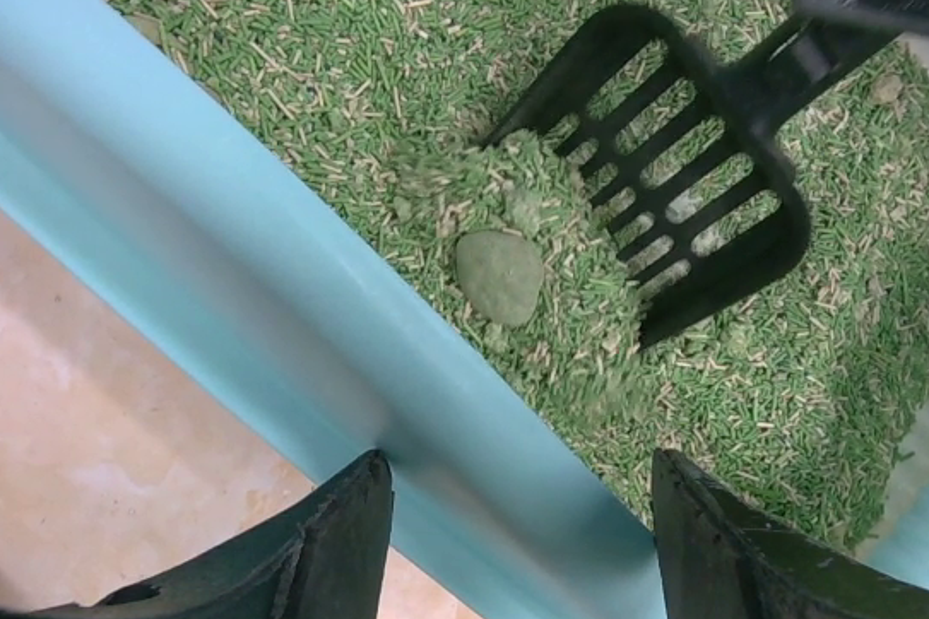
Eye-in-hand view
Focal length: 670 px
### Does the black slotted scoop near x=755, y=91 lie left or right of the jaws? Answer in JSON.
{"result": "right"}

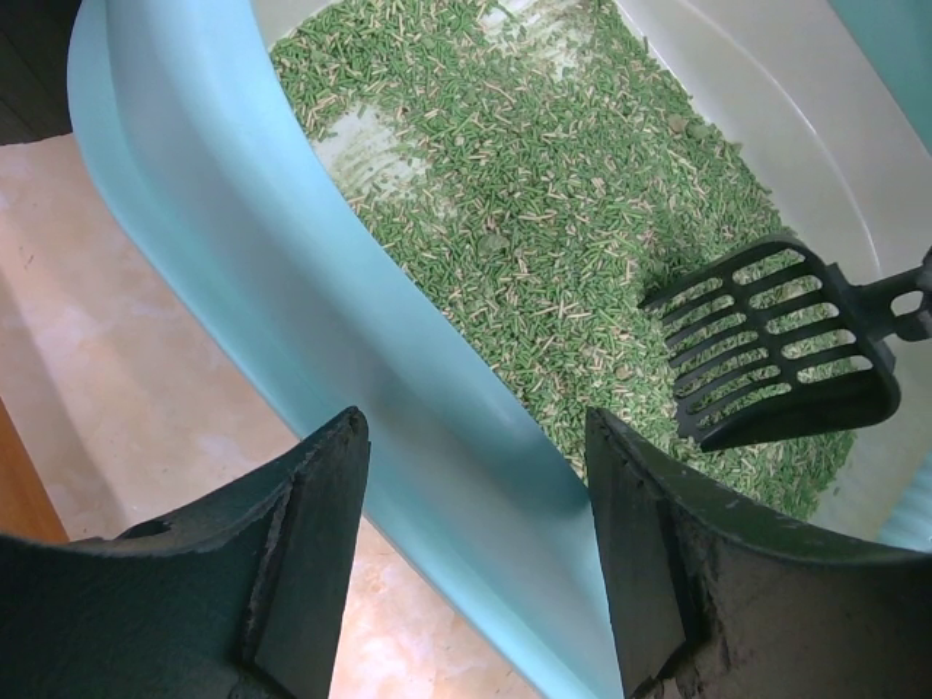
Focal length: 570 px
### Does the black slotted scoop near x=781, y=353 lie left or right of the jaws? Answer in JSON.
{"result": "right"}

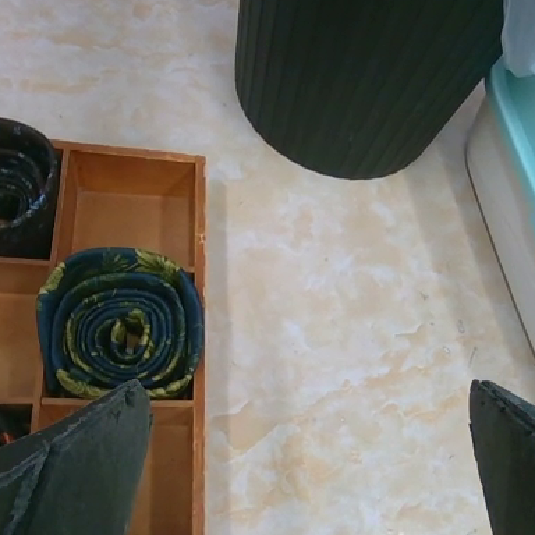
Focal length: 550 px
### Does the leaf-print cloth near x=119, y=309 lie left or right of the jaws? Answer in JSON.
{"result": "left"}

